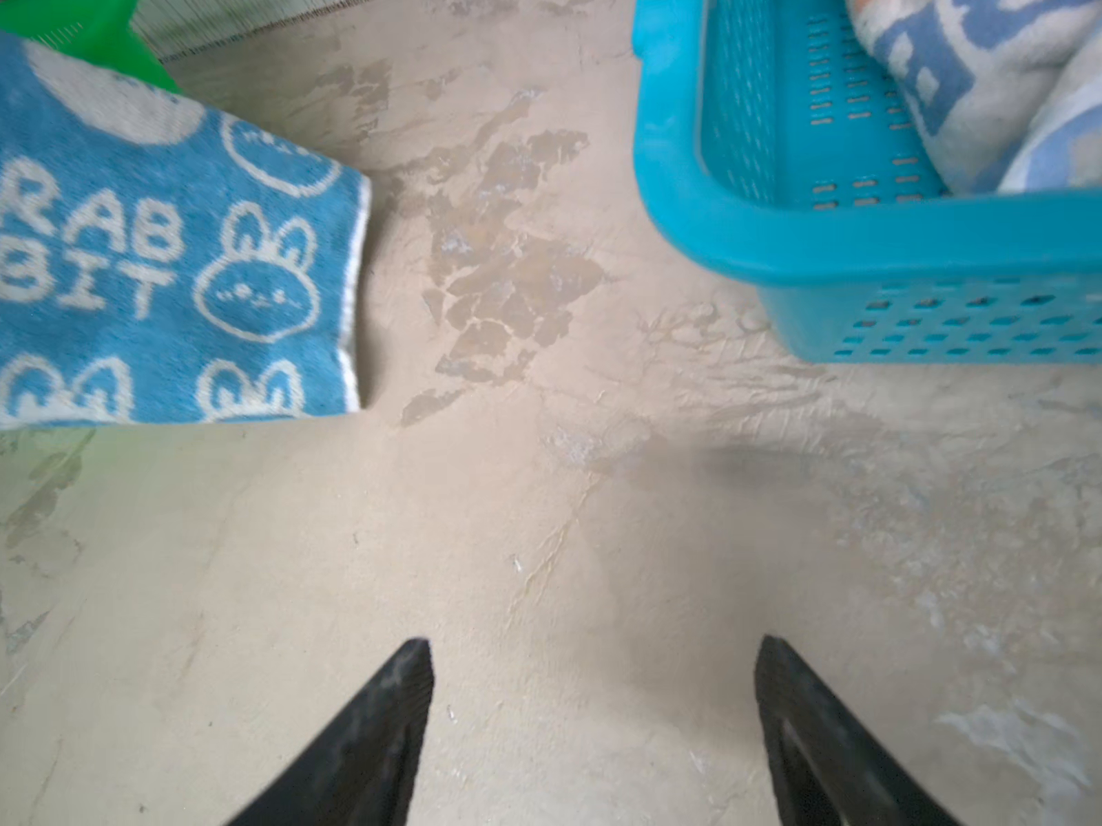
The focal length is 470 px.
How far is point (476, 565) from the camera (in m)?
0.19
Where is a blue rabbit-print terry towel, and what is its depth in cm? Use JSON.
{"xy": [153, 242], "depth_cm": 19.9}
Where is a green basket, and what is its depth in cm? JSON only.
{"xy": [85, 29], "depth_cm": 23.8}
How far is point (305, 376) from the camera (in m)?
0.21
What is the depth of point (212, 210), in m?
0.21
